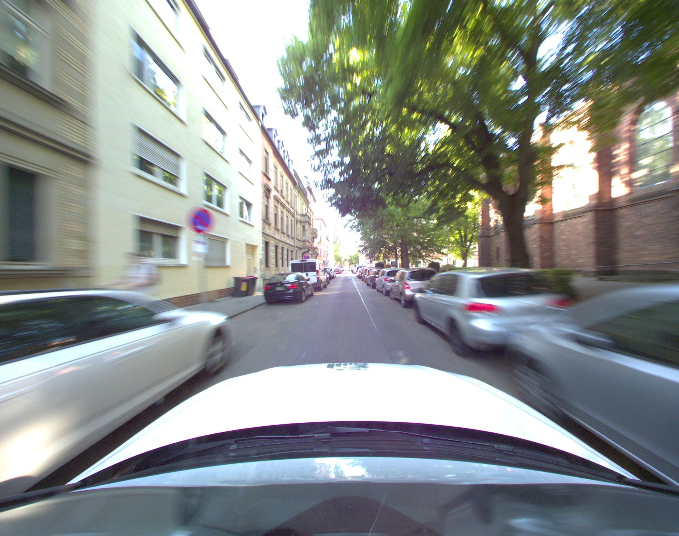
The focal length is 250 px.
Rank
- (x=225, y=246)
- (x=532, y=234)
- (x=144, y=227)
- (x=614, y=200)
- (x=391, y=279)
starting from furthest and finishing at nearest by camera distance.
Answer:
(x=532, y=234) > (x=614, y=200) > (x=225, y=246) > (x=391, y=279) > (x=144, y=227)

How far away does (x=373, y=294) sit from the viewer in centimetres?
1453

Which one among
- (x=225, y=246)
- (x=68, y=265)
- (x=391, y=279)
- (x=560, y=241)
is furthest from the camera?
(x=560, y=241)

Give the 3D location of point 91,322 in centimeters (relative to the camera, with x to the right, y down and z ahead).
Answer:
(-214, 47, 215)

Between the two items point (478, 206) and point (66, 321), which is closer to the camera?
point (66, 321)

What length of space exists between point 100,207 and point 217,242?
6.01m

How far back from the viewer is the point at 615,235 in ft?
56.3

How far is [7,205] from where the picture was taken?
481 centimetres

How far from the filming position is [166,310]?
2818 mm

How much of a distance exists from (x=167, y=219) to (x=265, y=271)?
418 inches

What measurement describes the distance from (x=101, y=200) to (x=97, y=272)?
181 cm

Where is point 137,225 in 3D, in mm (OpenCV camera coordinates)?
(-6294, -1240, 7737)

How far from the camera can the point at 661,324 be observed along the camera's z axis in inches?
74.5

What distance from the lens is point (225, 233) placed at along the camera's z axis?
1305 cm

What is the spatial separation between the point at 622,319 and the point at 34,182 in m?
9.32

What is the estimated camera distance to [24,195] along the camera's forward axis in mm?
5048

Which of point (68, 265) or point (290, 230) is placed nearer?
point (68, 265)

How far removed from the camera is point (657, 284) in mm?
1690

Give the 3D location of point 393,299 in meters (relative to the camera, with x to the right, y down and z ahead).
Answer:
(2.35, 1.55, 12.27)

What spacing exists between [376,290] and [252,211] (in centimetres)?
981

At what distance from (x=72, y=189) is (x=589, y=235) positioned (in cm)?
2617

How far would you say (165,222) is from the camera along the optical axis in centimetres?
884

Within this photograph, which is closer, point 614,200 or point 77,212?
point 77,212
